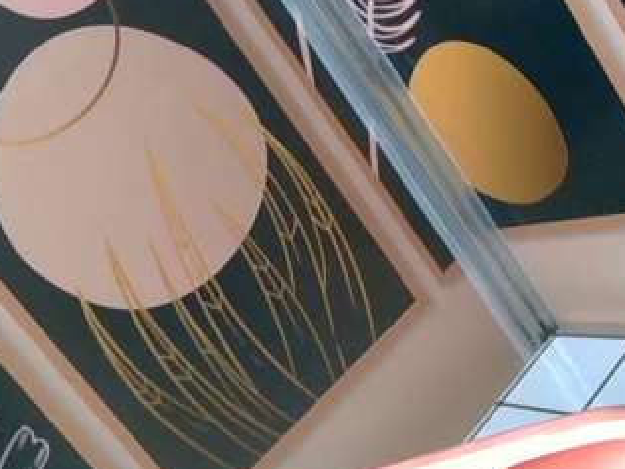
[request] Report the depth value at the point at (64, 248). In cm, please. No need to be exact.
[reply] about 66 cm
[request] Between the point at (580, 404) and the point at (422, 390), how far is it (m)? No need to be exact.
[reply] about 0.17 m
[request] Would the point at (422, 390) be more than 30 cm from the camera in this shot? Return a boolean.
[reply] true
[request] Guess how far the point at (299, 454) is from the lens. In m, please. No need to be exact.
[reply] about 0.74 m
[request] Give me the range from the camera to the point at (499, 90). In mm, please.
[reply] about 709 mm
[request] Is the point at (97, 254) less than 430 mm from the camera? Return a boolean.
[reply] false
